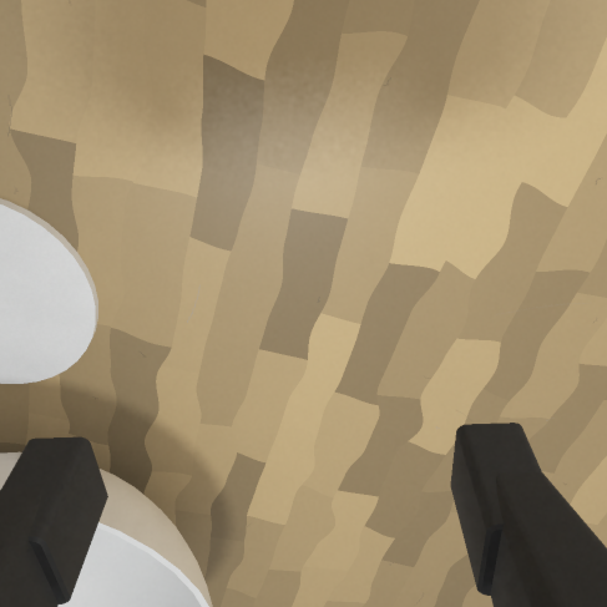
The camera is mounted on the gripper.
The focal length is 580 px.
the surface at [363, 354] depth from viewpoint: 0.245 m
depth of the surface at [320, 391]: 0.256 m
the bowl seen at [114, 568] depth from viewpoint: 0.315 m
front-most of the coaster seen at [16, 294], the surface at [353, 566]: the coaster seen at [16, 294]
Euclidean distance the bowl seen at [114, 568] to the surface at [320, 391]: 0.162 m
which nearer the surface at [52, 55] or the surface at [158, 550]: the surface at [52, 55]
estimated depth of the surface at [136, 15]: 0.177 m
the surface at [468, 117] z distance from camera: 0.193 m
